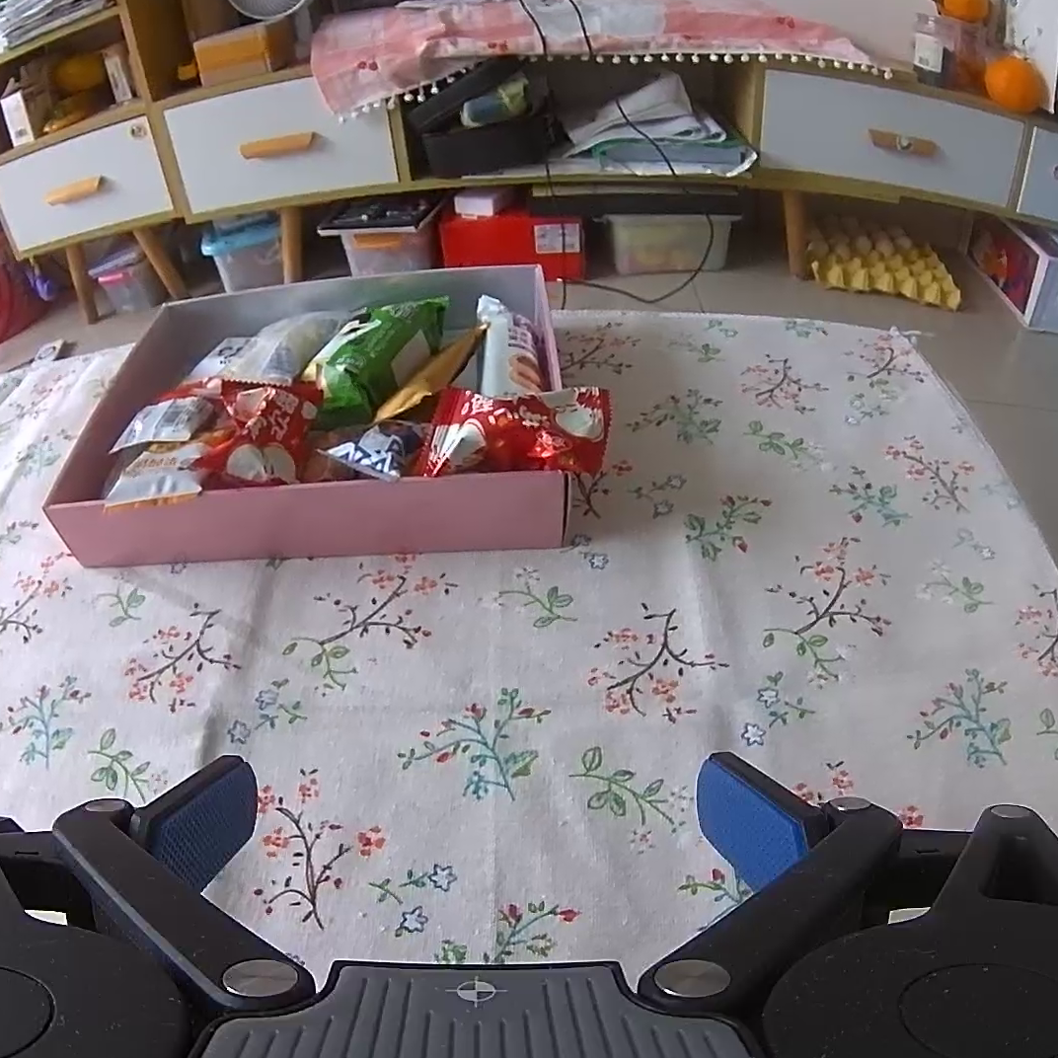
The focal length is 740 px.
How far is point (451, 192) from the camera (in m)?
1.077
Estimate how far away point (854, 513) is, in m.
0.329
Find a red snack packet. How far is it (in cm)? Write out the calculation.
Location: (534, 431)
Edge pixels: (431, 432), (608, 431)
Apparent span = √((608 − 431)² + (432 − 431)²) = 177 px
Physical span ≈ 7.5 cm
Depth = focal length × physical span / apparent span = 740 × 7.5 / 177 = 31.4 cm
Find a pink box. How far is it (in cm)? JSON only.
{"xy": [463, 512], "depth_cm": 31.4}
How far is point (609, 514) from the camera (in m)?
0.344
